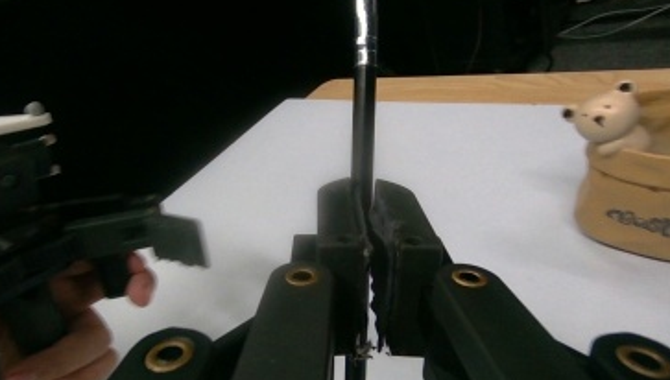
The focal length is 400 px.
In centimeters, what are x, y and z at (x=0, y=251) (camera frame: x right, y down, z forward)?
(-15.2, 2.8, 17.5)

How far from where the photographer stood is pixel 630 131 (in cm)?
20.9

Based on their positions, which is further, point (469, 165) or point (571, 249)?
point (469, 165)

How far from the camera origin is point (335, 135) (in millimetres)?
514

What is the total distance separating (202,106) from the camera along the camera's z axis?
119.0cm

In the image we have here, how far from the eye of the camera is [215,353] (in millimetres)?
60

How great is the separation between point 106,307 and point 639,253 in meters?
0.46

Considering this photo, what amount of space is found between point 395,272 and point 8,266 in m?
0.19

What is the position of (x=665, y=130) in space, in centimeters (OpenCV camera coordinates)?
(19.6, -3.6, 24.4)

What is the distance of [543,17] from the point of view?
1.52 meters

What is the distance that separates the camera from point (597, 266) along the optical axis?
0.821 ft

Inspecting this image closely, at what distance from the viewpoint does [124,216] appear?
203 millimetres

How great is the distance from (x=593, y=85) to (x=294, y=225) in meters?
0.34

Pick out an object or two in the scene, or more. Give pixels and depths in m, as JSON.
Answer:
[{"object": "small bear", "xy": [610, 115], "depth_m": 0.204}, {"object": "thin black stick", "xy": [360, 115], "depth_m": 0.095}, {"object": "pot", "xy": [648, 198], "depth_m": 0.214}]

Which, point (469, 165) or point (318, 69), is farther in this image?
point (318, 69)

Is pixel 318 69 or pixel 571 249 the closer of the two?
pixel 571 249

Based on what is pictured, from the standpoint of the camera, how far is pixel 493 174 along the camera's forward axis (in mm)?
349

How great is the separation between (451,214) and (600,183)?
0.12 m
